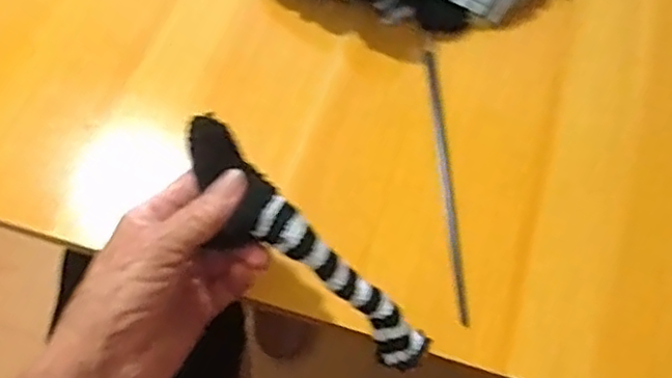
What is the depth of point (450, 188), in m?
0.44
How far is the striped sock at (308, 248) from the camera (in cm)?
35.8
